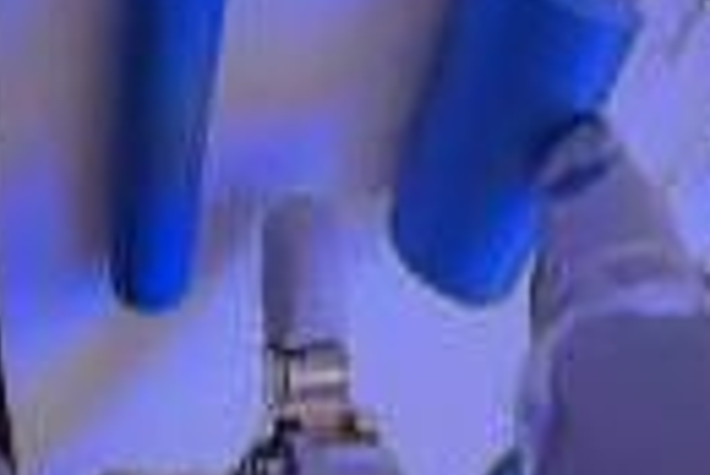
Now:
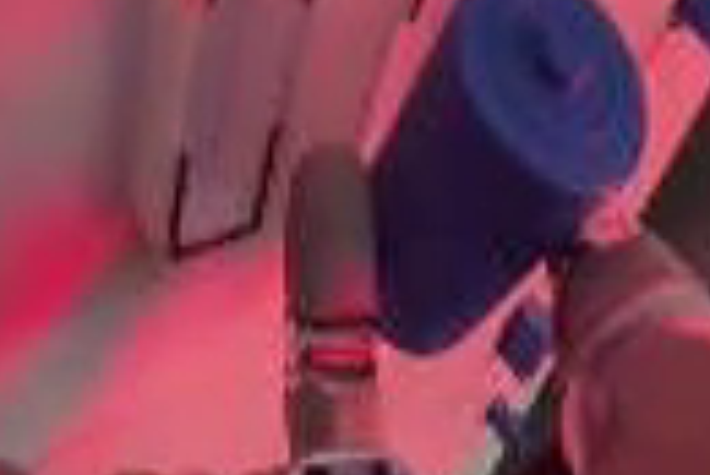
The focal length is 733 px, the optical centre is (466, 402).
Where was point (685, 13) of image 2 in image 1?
out of view
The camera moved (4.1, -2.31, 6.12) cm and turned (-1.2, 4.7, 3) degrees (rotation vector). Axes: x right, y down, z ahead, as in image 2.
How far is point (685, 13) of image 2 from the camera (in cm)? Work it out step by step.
Match in image 1: out of view, so can't triangulate
Depth ≈ 20.5 cm
